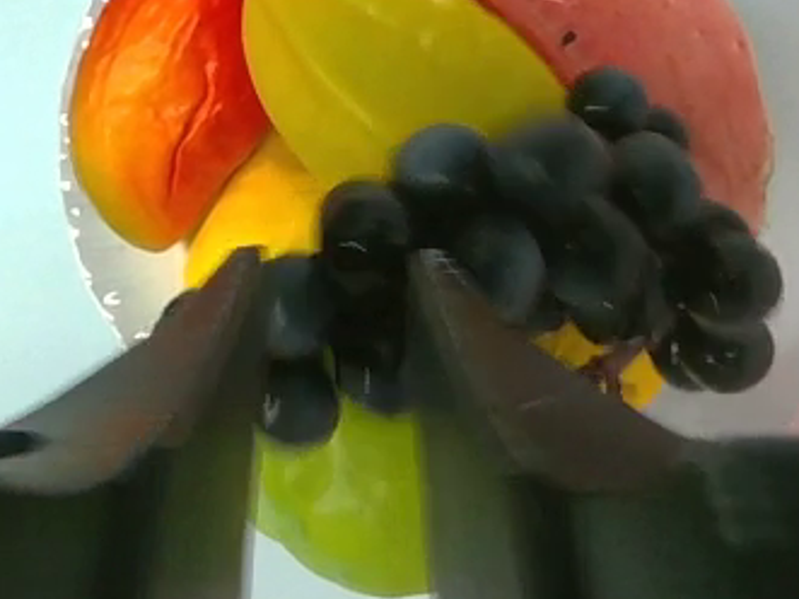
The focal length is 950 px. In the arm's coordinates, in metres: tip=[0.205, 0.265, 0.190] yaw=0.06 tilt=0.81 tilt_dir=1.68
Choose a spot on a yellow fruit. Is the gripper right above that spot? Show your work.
Yellow fruit: at (380, 56)
Where the gripper would land: (337, 263)
Offset right in the picture ≈ 0.006 m
Offset up in the picture ≈ 0.034 m
Picture right, in the arm's axes = (cos(yaw), sin(yaw)) = (cos(0.06), sin(0.06)) = (0.998, 0.060)
Picture up, in the arm's axes = (-sin(yaw), cos(yaw)) = (-0.060, 0.998)
Move = offset right × picture right + offset up × picture up = 0.006 × (0.998, 0.060) + 0.034 × (-0.060, 0.998) = (0.004, 0.034) m
Target = tip + move = (0.205, 0.265) + (0.004, 0.034) = (0.209, 0.299) m
Distance to move = √(0.004² + 0.034²) = 0.034 m
Lined up (within 0.02 m)? 0.034 ≥ 0.02, so no
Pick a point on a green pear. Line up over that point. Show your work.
Green pear: at (346, 503)
Where the gripper would land: (337, 263)
Offset right in the picture ≈ 0.000 m
Offset up in the picture ≈ -0.055 m
Picture right, in the arm's axes = (cos(yaw), sin(yaw)) = (cos(0.06), sin(0.06)) = (0.998, 0.060)
Picture up, in the arm's axes = (-sin(yaw), cos(yaw)) = (-0.060, 0.998)
Move = offset right × picture right + offset up × picture up = 0.000 × (0.998, 0.060) + (-0.055) × (-0.060, 0.998) = (0.003, -0.055) m
Target = tip + move = (0.205, 0.265) + (0.003, -0.055) = (0.208, 0.210) m
Distance to move = √(0.003² + (-0.055)²) = 0.055 m
Lined up before the move (within 0.02 m)? 0.055 ≥ 0.02, so no
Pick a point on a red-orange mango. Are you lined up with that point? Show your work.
Red-orange mango: at (165, 92)
Where the gripper would land: (337, 263)
Offset right in the picture ≈ -0.050 m
Offset up in the picture ≈ 0.026 m
Picture right, in the arm's axes = (cos(yaw), sin(yaw)) = (cos(0.06), sin(0.06)) = (0.998, 0.060)
Picture up, in the arm's axes = (-sin(yaw), cos(yaw)) = (-0.060, 0.998)
Move = offset right × picture right + offset up × picture up = -0.050 × (0.998, 0.060) + 0.026 × (-0.060, 0.998) = (-0.051, 0.023) m
Target = tip + move = (0.205, 0.265) + (-0.051, 0.023) = (0.154, 0.288) m
Distance to move = √((-0.051)² + 0.023²) = 0.056 m
Lined up (within 0.02 m)? 0.056 ≥ 0.02, so no
